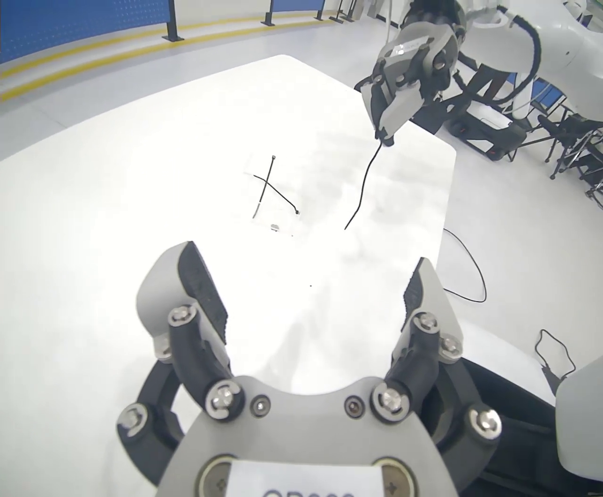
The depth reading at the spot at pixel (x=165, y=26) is 172.3 cm.
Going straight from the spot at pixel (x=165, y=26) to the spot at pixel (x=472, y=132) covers 281.6 cm.
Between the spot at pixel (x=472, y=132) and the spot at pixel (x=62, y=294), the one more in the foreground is the spot at pixel (x=62, y=294).
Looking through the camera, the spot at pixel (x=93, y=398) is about 17.1 cm away.
